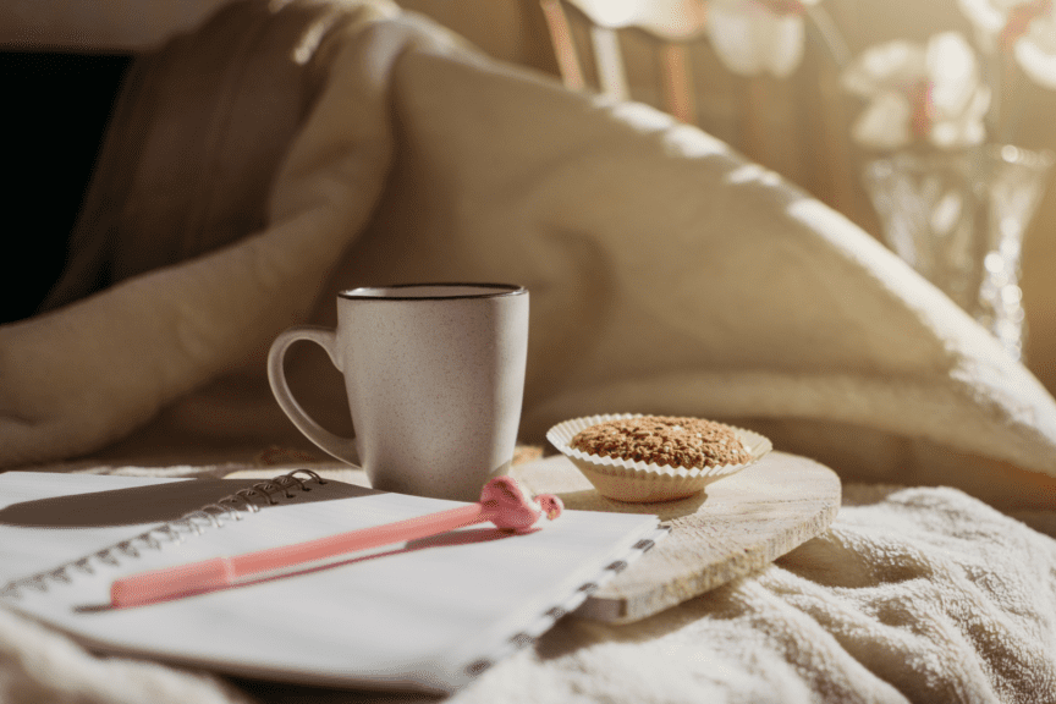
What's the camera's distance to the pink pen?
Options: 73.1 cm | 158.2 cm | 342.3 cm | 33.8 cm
33.8 cm
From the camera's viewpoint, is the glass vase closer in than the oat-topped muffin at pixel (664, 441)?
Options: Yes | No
No
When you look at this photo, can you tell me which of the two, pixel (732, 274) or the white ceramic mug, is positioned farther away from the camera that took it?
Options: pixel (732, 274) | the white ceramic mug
pixel (732, 274)
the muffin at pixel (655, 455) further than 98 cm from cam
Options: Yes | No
No
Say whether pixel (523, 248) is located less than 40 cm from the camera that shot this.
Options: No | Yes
No
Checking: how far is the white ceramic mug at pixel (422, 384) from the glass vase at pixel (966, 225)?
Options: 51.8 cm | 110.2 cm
51.8 cm
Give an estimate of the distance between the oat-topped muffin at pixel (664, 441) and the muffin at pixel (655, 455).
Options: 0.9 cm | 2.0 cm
0.9 cm
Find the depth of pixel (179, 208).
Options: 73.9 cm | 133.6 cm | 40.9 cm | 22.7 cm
73.9 cm
